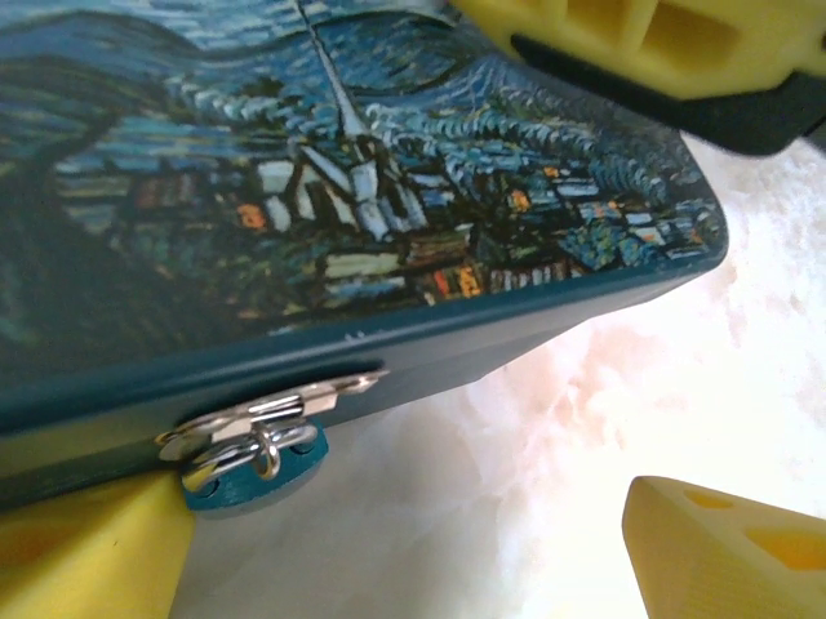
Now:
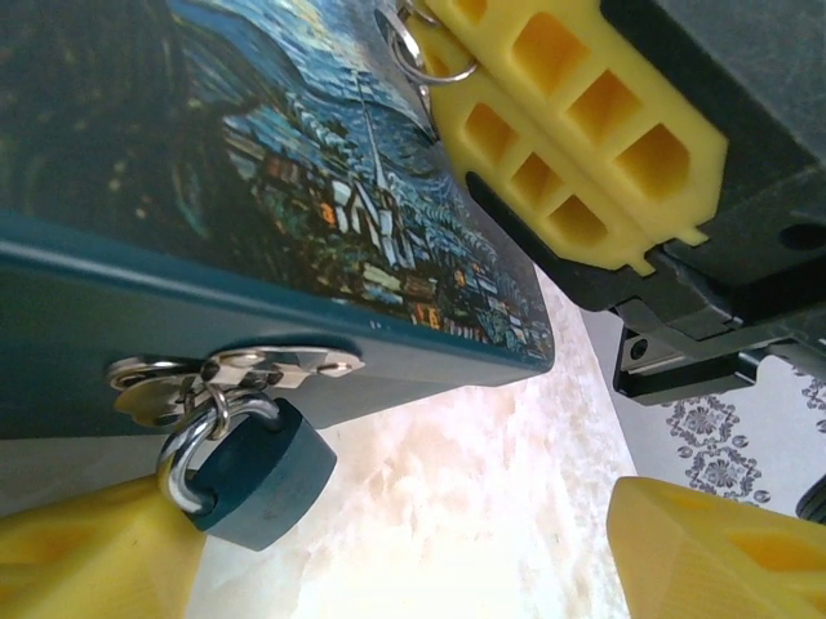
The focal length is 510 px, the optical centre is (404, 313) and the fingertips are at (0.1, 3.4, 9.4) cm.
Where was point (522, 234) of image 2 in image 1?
[616, 90]
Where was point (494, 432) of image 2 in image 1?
[712, 310]
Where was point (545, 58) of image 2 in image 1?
out of view
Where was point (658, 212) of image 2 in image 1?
out of view
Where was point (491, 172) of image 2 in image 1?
[535, 21]
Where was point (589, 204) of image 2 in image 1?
[690, 4]
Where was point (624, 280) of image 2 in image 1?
[797, 98]
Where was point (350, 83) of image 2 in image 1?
[284, 12]
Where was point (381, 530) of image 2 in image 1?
[580, 455]
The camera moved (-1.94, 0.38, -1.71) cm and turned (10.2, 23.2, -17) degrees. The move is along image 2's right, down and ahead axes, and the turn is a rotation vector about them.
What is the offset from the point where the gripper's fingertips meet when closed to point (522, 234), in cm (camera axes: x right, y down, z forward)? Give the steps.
Same point in image 1: (616, 90)
Lens distortion: small
Without the rotation = (616, 90) rotated by (-10.2, -23.2, 17) degrees = (431, 239)
Shift in x = 431 − 522 = -91 px
Pixels from centre = 431 − 404 = 27 px
Depth = (focal length × move right − pixels from centre × move ahead) ÷ shift = (510 × (-1.94) − 27 × (-1.71)) ÷ (-91) = (-989.4 − (-46.17)) ÷ (-91) = -943.23 ÷ (-91) = 10.4 cm
Right of the camera = (x − centre x) × depth ÷ focal length = (522 − 404) × 10.4 ÷ 510 = 2.4 cm
Down from the camera = (y − centre y) × depth ÷ focal length = (234 − 313) × 10.4 ÷ 510 = -1.6 cm
From the fingertips = (right, down, depth) − fingertips = (2.4, -1.6, 10.4) − (0.1, 3.4, 9.4) = (2.3, -5.0, 1.0) cm
Between the fingers? no
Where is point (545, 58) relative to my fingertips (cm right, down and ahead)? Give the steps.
Same point in image 1: out of view, so can't triangulate
Depth by eye ≈ 7.6 cm
Right of the camera = (x − centre x) × depth ÷ focal length = (545 − 404) × 7.6 ÷ 510 = 2.1 cm
Down from the camera = (y − centre y) × depth ÷ focal length = (58 − 313) × 7.6 ÷ 510 = -3.8 cm
From the fingertips = (right, down, depth) − fingertips = (2.1, -3.8, 7.6) − (0.1, 3.4, 9.4) = (2.0, -7.2, -1.8) cm
Between the fingers? no
